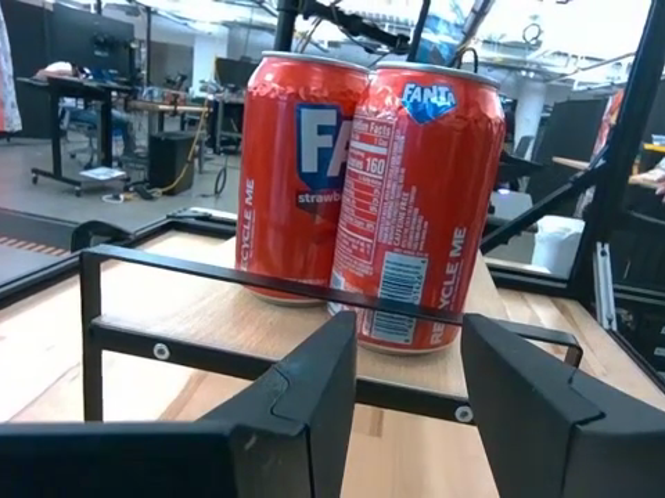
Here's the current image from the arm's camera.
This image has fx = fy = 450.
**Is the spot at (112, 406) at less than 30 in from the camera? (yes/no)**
yes

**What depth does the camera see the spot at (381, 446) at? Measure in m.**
~0.357 m

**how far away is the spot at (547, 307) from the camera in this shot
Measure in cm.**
~67.9 cm

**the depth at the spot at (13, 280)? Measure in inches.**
~20.5 in

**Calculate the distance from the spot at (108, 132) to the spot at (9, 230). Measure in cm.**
~135.0 cm

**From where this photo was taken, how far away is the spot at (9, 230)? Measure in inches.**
~116.2 in

